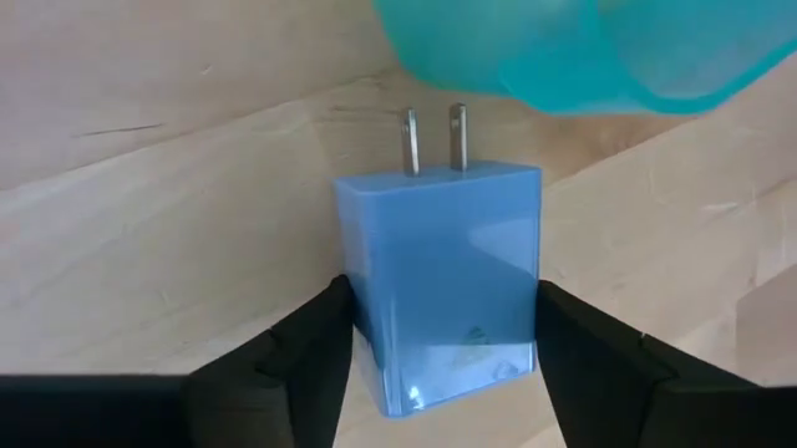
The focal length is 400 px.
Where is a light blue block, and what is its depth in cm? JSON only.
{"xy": [441, 228], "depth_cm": 8.6}
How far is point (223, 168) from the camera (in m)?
0.092
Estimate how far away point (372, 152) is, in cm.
10.3
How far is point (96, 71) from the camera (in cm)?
8.0
